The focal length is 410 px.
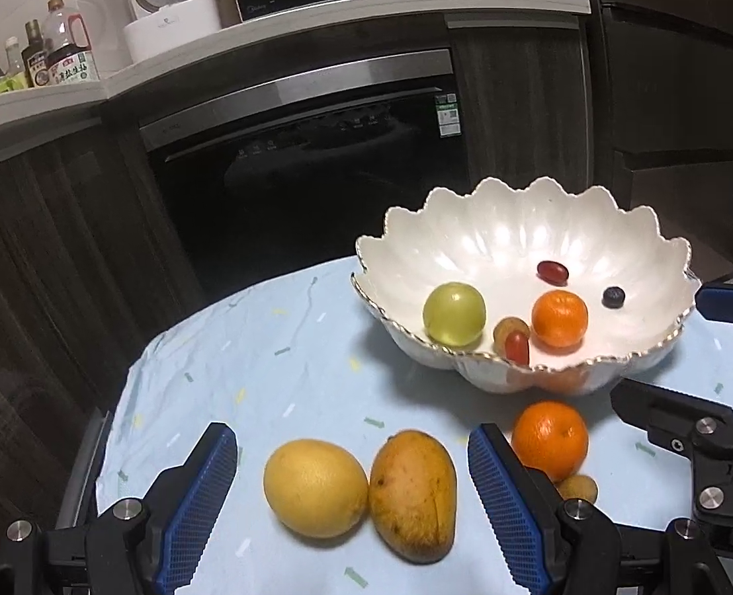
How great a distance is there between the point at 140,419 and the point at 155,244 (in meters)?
0.509

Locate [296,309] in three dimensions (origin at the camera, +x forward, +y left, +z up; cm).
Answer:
(39.9, 6.9, -1.2)

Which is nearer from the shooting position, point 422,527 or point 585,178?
point 422,527

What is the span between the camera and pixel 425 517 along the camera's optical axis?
17.8 cm

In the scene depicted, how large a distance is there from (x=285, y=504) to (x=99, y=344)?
1.339 ft

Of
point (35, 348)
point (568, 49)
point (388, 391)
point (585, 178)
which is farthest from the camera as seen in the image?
point (585, 178)

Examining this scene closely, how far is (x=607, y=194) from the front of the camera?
349 millimetres

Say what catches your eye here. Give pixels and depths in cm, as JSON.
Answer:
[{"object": "mango", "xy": [413, 494], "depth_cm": 18.4}, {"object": "little brown fruit", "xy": [578, 487], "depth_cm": 17.8}, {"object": "yellow fruit", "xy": [315, 487], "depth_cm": 18.1}]

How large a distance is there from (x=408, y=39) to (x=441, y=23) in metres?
0.074

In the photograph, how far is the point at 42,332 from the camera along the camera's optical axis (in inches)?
13.18

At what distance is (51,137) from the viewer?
39.6 cm

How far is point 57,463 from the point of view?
0.296 metres

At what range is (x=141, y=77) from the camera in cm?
53.7

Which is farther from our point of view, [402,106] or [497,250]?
[402,106]

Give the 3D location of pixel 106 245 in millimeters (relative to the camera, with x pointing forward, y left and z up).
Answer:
(519, 389, 84)

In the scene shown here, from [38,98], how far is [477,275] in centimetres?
56.8

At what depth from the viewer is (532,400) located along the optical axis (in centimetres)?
25.6

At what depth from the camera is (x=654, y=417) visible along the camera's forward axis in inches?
4.16
